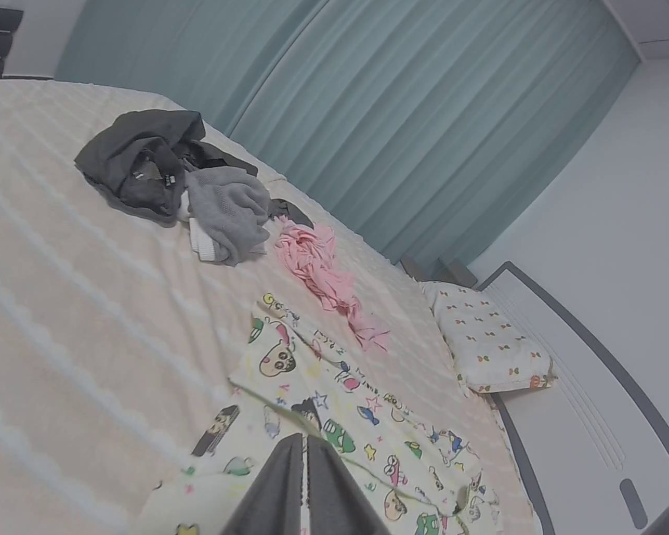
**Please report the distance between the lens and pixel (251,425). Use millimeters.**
Approximately 235 mm.

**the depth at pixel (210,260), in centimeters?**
Looks like 39.4 cm.

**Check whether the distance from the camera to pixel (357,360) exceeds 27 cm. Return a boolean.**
true

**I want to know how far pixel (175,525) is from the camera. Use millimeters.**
About 115 mm.

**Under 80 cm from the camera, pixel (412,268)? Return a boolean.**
false

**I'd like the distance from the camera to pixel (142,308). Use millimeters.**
It's about 248 mm away.

